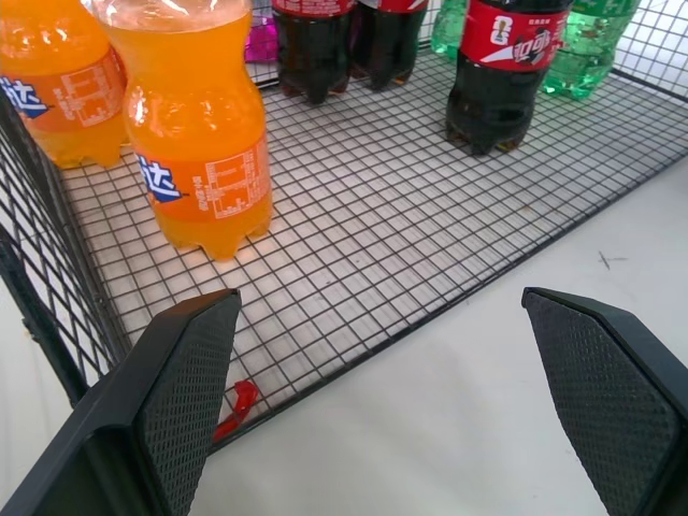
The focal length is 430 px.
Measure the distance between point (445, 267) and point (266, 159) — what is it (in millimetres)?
111

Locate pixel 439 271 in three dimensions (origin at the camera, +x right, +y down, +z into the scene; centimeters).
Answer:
(5.2, 0.6, 23.0)

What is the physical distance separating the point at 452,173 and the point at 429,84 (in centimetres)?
13.2

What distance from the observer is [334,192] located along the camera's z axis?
0.889 ft

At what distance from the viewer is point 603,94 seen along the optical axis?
39.3 cm

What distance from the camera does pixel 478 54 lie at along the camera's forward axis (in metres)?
0.258

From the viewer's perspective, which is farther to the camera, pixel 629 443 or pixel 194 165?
pixel 194 165

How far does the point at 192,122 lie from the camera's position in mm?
171

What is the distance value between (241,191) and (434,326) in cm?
11.2

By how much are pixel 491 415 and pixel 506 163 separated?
7.61 inches

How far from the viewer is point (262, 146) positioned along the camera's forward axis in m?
0.198

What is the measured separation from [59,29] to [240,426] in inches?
8.77

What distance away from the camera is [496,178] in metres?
0.291

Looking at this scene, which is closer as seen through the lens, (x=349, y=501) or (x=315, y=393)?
(x=349, y=501)

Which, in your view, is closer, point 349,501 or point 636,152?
point 349,501

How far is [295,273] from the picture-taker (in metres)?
0.226

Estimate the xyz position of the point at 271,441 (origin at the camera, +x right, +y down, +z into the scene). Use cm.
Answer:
(-2.8, 7.1, 16.6)

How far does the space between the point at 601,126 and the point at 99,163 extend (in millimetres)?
385

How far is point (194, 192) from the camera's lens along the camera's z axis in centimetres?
18.8

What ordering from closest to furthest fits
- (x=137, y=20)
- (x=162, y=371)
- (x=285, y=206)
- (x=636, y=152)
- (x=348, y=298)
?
(x=162, y=371), (x=137, y=20), (x=348, y=298), (x=285, y=206), (x=636, y=152)

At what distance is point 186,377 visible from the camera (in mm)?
72

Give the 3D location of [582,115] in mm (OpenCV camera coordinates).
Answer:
(206, -126, 363)

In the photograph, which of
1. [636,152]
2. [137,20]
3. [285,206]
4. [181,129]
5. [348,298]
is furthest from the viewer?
[636,152]
